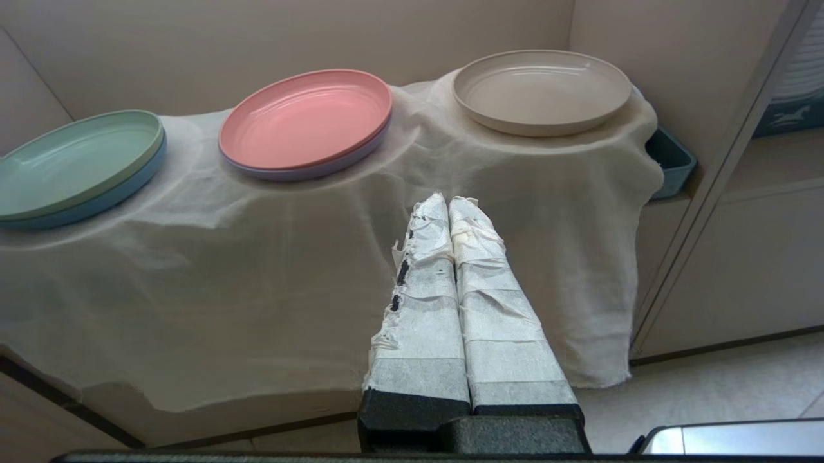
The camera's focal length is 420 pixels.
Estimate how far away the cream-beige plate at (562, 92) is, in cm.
47.0
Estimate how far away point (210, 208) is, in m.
0.422
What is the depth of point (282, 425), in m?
0.756
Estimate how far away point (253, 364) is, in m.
0.465
